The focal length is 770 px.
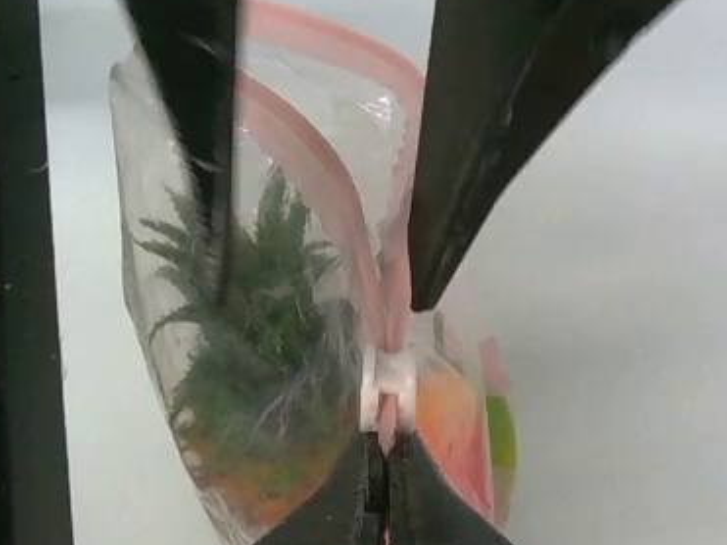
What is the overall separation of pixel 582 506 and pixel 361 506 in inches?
15.47

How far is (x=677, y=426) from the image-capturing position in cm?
48.2

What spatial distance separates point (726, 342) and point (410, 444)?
455 mm

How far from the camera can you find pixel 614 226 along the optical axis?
549mm

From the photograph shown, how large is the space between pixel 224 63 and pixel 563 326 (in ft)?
1.363

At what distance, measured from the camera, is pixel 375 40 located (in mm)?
568

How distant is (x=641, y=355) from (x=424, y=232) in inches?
15.22

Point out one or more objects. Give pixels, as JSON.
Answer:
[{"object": "small white plastic slider", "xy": [388, 385]}]

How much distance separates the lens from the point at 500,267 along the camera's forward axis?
0.523 metres

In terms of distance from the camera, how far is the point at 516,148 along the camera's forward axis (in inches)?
5.60

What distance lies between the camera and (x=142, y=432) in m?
0.447

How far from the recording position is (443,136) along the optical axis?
0.497 ft

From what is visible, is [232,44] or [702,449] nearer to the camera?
[232,44]

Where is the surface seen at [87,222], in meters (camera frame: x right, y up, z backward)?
(-0.178, 0.031, -0.507)

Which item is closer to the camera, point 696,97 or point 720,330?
point 720,330

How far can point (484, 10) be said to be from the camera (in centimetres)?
13.6

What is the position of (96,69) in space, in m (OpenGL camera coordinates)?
(-0.188, 0.142, -0.564)

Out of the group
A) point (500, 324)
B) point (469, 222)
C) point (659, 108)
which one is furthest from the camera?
point (659, 108)
